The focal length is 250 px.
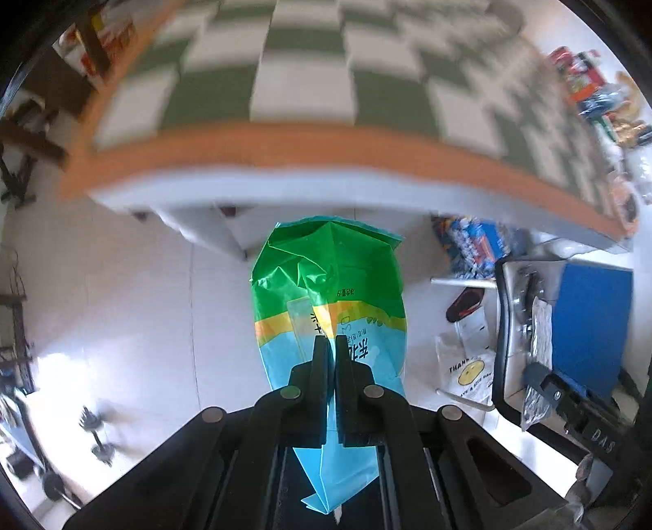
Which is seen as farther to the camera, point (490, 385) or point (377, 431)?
point (490, 385)

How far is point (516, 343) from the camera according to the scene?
503 mm

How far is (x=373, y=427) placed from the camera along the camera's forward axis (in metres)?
0.07

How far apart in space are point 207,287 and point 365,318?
2.696 feet

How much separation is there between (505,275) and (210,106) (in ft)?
2.25

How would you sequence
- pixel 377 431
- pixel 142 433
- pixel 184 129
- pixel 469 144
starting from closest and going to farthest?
pixel 377 431 < pixel 184 129 < pixel 469 144 < pixel 142 433

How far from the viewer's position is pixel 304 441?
6.4 centimetres

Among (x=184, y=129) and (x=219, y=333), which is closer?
(x=184, y=129)

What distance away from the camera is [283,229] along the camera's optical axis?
0.14 m

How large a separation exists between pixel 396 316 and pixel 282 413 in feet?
0.29

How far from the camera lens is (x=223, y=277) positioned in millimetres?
834

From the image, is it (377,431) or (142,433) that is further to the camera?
(142,433)

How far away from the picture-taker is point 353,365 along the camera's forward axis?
94mm

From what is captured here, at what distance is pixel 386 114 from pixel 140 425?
1.27 metres

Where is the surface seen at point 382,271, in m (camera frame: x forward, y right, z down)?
(0.138, 0.032, 0.003)

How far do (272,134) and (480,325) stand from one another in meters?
1.15

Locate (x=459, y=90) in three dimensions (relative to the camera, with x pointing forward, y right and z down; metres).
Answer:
(0.184, 0.135, -0.181)

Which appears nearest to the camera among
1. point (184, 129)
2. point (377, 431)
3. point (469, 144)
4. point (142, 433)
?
point (377, 431)

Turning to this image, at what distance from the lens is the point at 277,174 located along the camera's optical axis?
155mm

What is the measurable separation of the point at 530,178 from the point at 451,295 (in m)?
0.88

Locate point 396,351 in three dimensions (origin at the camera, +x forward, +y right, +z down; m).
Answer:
(0.132, 0.040, 0.049)

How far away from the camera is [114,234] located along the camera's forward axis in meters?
0.77

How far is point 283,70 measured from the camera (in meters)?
0.15
